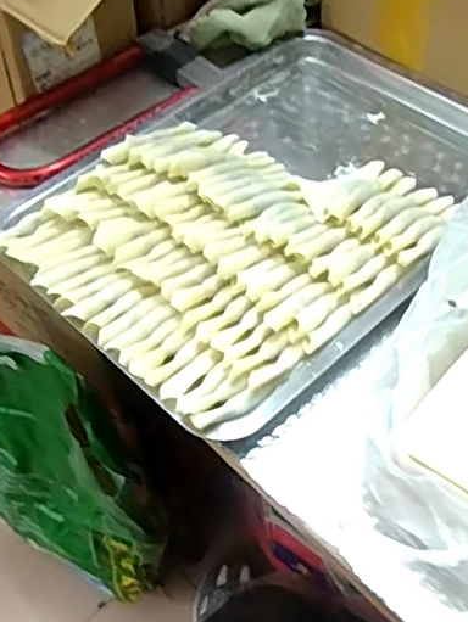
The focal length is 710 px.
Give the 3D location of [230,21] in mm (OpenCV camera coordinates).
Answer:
(-3, -276, 692)

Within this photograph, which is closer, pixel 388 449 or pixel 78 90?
pixel 388 449

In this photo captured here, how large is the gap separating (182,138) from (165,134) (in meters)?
0.015

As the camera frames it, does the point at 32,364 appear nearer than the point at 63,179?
No

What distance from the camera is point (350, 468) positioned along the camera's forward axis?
447 mm

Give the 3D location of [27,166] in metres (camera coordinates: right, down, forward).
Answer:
(-0.181, -0.126, 0.625)

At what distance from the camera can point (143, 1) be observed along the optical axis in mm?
721

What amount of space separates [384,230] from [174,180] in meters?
0.174

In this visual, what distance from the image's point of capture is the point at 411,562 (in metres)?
0.401

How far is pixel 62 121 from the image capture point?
2.244 ft

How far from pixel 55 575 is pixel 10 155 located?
0.742m

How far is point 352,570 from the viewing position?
401mm

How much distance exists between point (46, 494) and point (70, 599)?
300 mm

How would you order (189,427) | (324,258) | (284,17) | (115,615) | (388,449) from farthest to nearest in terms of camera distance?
(115,615) → (284,17) → (324,258) → (189,427) → (388,449)

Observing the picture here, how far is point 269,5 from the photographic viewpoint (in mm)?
700

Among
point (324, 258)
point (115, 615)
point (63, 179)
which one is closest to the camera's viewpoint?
point (324, 258)

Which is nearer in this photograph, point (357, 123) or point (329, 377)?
point (329, 377)

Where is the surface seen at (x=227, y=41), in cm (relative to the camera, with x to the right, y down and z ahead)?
(-0.7, -27.5, 74.3)

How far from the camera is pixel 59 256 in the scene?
0.529m

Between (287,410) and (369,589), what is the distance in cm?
12.1

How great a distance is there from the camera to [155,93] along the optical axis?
2.373 ft

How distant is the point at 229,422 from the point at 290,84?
15.12 inches

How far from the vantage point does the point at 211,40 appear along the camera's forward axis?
2.399 feet
